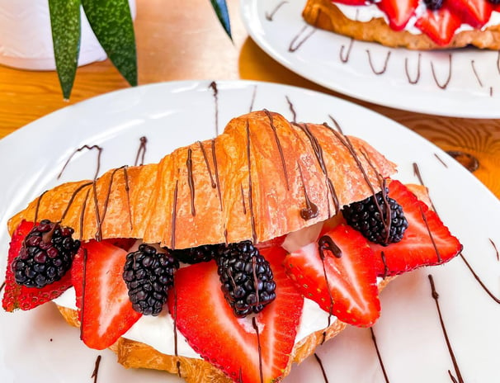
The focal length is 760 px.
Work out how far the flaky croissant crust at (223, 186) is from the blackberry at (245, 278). 3.8 centimetres
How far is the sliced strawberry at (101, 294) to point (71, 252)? 2.2 centimetres
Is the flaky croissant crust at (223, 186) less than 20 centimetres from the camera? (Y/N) N
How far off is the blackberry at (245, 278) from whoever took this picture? 28.2 centimetres
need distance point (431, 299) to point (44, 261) 16.2 centimetres
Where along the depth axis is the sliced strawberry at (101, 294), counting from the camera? 29.5 centimetres
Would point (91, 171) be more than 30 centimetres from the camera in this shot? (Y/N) Y
